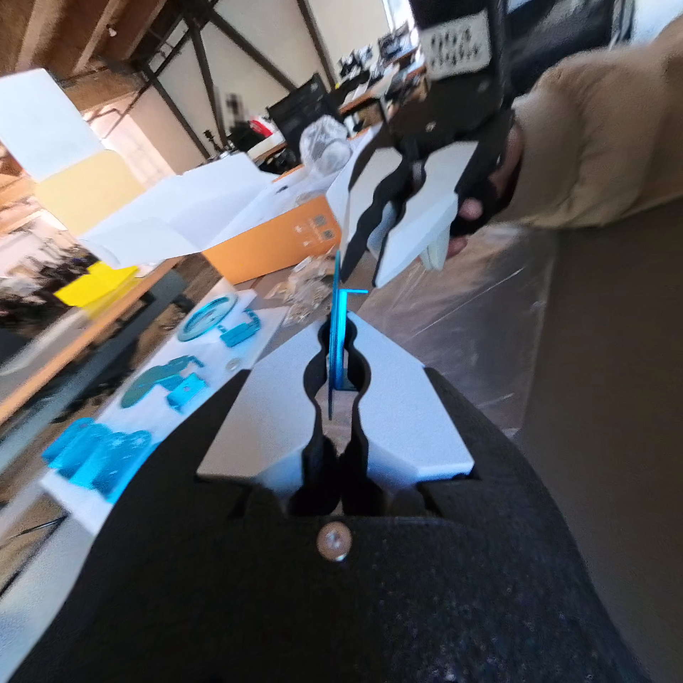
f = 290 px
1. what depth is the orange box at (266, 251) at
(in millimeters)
Roughly 510 millimeters from the viewpoint.
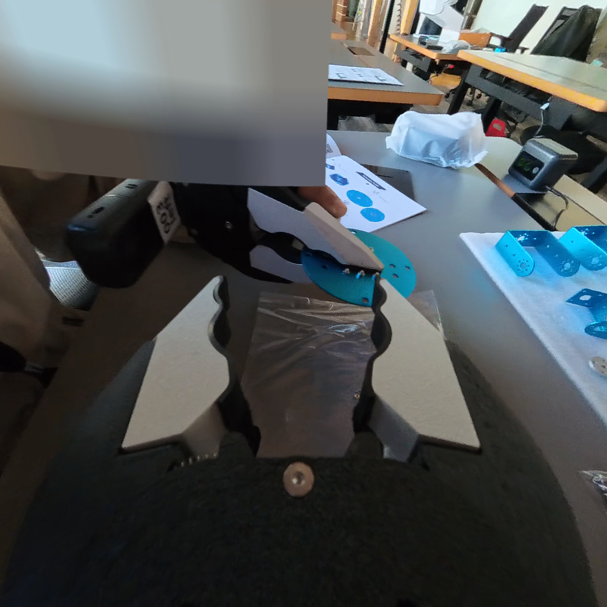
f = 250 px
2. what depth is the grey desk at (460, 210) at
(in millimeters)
Roughly 399 millimeters from the viewpoint.
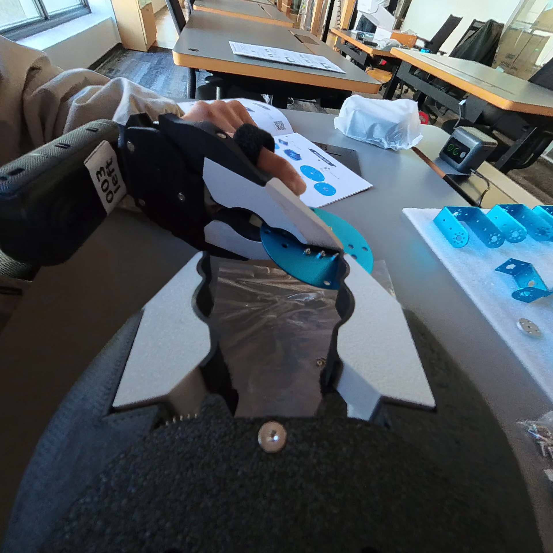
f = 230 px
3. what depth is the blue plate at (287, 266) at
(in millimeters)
Roughly 137 millimeters from the viewpoint.
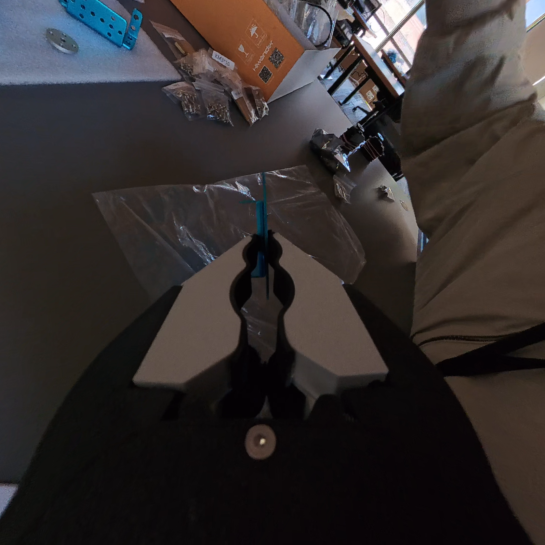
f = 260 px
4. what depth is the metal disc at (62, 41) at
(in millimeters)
Roughly 189 millimeters from the viewpoint.
